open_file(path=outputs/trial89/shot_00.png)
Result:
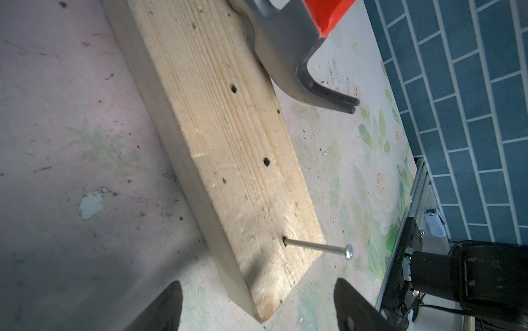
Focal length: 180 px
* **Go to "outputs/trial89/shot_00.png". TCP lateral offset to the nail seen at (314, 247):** 35 mm right
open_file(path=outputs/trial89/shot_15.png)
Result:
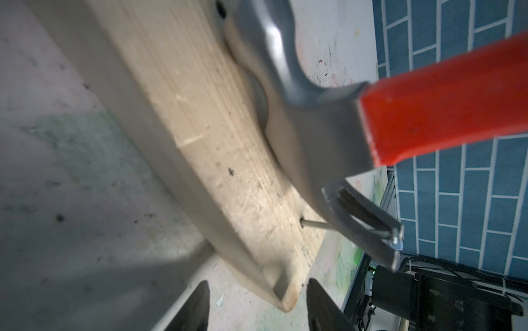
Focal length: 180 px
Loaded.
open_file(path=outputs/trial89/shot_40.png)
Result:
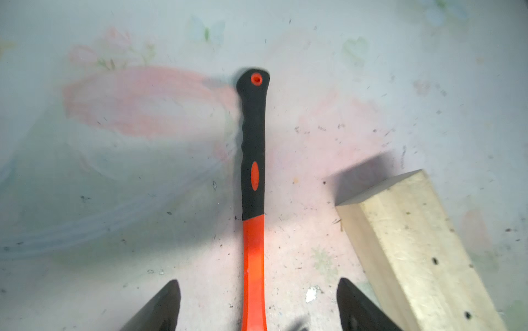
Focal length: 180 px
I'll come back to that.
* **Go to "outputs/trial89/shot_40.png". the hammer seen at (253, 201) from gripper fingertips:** 82 mm
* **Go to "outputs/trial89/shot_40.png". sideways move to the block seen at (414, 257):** 136 mm right
